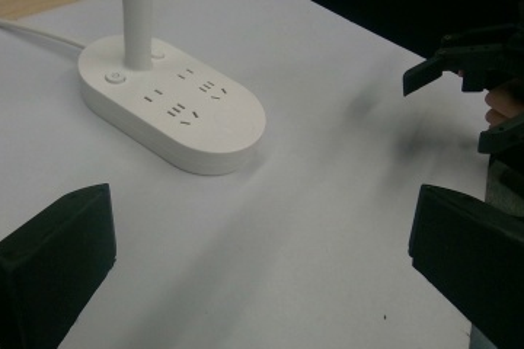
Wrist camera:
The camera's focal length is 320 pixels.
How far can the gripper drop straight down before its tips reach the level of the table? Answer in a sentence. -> The tips are 11.9 cm up.
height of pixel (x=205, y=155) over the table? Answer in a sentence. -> It's 2.7 cm up.
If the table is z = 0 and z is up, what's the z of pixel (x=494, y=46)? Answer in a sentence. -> It's 11.2 cm up.
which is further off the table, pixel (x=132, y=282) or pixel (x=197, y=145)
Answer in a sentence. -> Pixel (x=197, y=145) is higher.
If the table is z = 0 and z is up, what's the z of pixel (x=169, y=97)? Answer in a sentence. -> It's 3.0 cm up.
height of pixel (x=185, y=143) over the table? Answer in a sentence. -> It's 3.1 cm up.
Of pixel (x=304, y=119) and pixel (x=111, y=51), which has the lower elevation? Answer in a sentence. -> Pixel (x=304, y=119) is lower.
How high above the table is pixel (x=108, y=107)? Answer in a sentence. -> Its height is 2.0 cm.
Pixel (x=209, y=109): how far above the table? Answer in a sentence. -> Its height is 3.0 cm.
